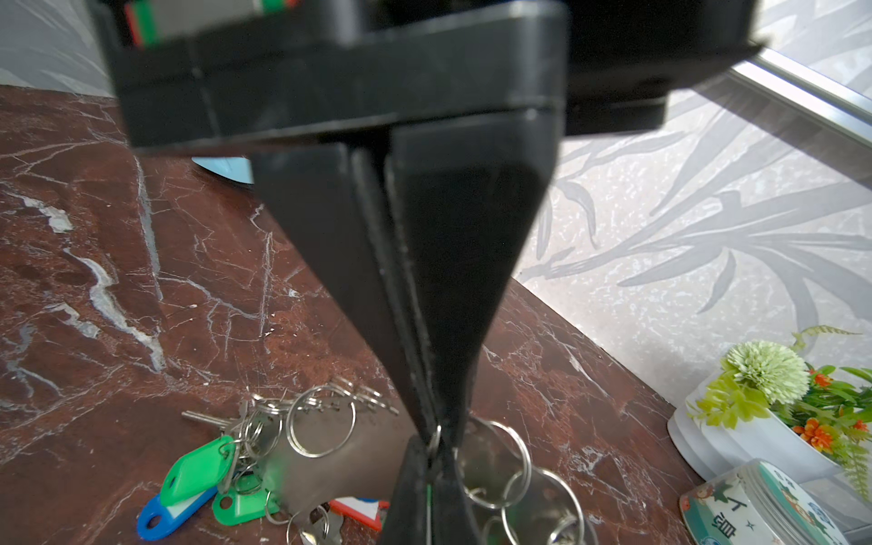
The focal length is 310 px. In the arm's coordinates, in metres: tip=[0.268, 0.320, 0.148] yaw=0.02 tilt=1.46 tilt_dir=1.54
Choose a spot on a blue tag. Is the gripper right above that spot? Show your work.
Blue tag: pixel (168, 517)
Spot straight below the gripper: (421, 450)
Offset right in the picture ≈ -0.081 m
Offset up in the picture ≈ 0.016 m (measured in the arm's xy plane; from this camera angle, the point appears below the landing spot)
Picture right, in the arm's axes = (cos(yaw), sin(yaw)) = (cos(0.02), sin(0.02)) = (1.000, 0.020)
Picture up, in the arm's axes = (-sin(yaw), cos(yaw)) = (-0.020, 1.000)
Move = offset right × picture right + offset up × picture up = -0.081 × (1.000, 0.020) + 0.016 × (-0.020, 1.000) = (-0.081, 0.014) m
Goal = tip + move = (0.268, 0.320) + (-0.081, 0.014) = (0.187, 0.334) m
Length of the move = √((-0.081)² + 0.014²) = 0.082 m
Lined up (within 0.02 m)? 0.082 ≥ 0.02, so no
